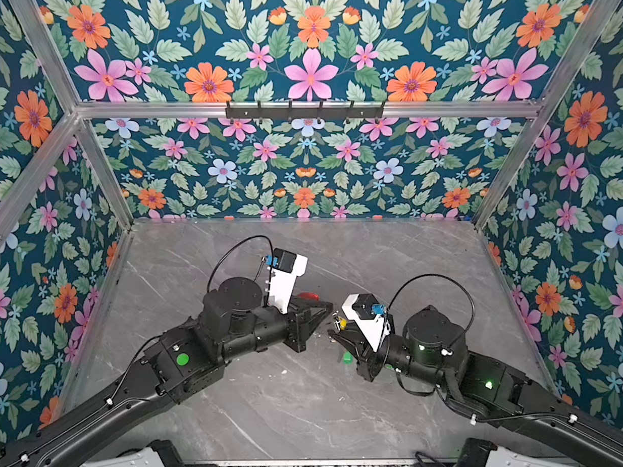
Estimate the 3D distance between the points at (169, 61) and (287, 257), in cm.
61.9
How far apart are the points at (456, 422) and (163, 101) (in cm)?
104.7
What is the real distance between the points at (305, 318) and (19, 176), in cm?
68.5
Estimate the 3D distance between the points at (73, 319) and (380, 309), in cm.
84.2
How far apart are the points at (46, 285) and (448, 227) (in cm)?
116.8
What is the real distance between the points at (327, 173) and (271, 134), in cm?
21.3
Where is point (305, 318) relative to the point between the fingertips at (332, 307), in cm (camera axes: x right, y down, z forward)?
-4.9, 0.5, -8.4
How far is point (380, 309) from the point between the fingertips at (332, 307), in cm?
9.7
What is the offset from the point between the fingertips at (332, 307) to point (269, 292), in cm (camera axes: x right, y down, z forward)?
-10.2, -3.1, -6.8
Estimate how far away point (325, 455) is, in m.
0.80
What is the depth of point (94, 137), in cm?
102.2
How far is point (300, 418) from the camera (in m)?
0.84
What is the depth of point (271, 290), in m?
0.55
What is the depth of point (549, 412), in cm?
46.8
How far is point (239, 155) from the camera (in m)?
1.08
